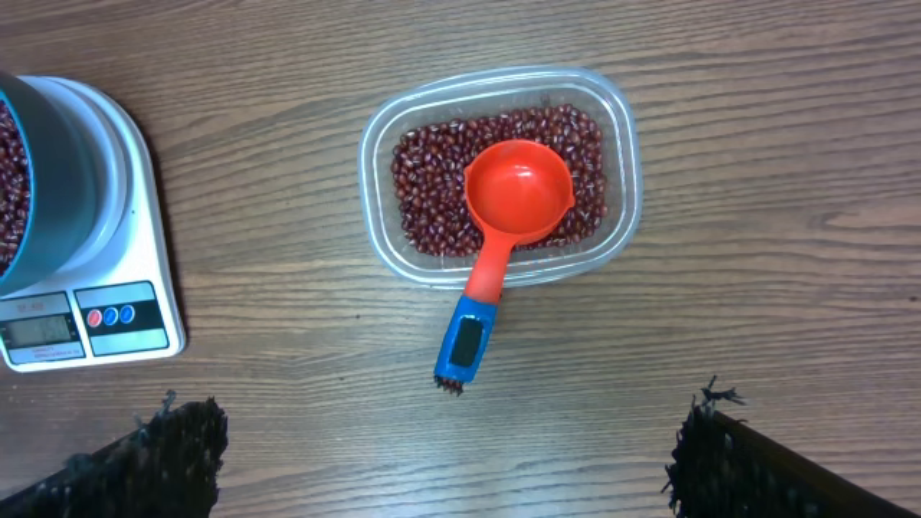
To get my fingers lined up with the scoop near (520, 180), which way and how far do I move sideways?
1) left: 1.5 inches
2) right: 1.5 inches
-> 2)
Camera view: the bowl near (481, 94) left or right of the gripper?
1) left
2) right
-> 2)
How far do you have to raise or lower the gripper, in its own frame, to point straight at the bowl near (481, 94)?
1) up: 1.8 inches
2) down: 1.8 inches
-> 1)
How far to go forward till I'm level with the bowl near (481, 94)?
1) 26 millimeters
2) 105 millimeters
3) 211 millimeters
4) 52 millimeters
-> 3)
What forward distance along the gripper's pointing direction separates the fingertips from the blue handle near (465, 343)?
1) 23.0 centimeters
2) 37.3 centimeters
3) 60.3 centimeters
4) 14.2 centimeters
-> 4)
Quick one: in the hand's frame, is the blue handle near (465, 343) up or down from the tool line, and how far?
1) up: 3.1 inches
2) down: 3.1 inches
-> 2)
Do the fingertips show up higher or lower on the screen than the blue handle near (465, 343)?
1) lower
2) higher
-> 1)
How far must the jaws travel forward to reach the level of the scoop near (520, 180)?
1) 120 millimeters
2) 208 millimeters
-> 2)
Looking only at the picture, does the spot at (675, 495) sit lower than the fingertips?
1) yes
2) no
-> 1)
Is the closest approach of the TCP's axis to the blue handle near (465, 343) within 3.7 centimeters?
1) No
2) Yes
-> 1)
